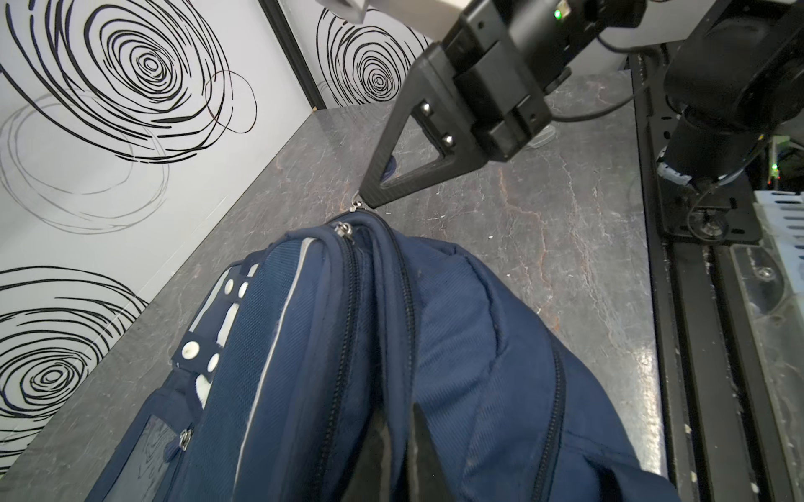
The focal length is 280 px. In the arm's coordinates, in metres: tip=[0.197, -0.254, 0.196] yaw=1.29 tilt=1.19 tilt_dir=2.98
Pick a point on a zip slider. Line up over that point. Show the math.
Zip slider: at (341, 227)
Going straight down, the gripper lands at: (396, 418)
Gap right in the picture ≈ -0.018 m
Gap up in the picture ≈ 0.068 m
Picture right, in the arm's axes = (cos(yaw), sin(yaw)) = (cos(1.29), sin(1.29)) = (0.277, 0.961)
Picture up, in the arm's axes = (-sin(yaw), cos(yaw)) = (-0.961, 0.277)
Move = gap right × picture right + gap up × picture up = -0.018 × (0.277, 0.961) + 0.068 × (-0.961, 0.277) = (-0.070, 0.002) m
Target = tip + move = (0.197, -0.254) + (-0.070, 0.002) = (0.127, -0.252) m
Distance to move = √((-0.070)² + 0.002²) = 0.070 m
Already lined up (within 0.02 m)? 0.070 ≥ 0.02, so no
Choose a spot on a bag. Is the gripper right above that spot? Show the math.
Bag: at (459, 424)
Going straight down, the gripper lands at: (396, 418)
Gap right in the picture ≈ 0.019 m
Gap up in the picture ≈ -0.001 m
Picture right, in the arm's axes = (cos(yaw), sin(yaw)) = (cos(1.29), sin(1.29)) = (0.277, 0.961)
Picture up, in the arm's axes = (-sin(yaw), cos(yaw)) = (-0.961, 0.277)
Move = gap right × picture right + gap up × picture up = 0.019 × (0.277, 0.961) + (-0.001) × (-0.961, 0.277) = (0.006, 0.018) m
Target = tip + move = (0.197, -0.254) + (0.006, 0.018) = (0.203, -0.236) m
Distance to move = √(0.006² + 0.018²) = 0.019 m
Lined up (within 0.02 m)? 0.019 < 0.02, so yes
